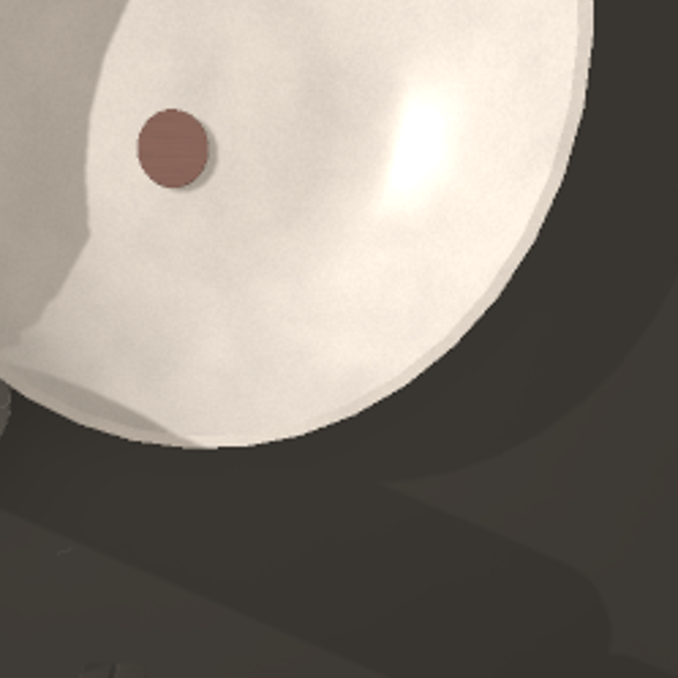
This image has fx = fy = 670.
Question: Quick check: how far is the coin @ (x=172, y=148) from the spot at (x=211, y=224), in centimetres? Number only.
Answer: 2.1

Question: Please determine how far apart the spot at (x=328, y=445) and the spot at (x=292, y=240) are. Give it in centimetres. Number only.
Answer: 6.0

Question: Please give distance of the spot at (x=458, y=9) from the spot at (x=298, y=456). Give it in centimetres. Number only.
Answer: 11.5

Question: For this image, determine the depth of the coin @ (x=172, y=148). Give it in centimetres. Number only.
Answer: 17.6

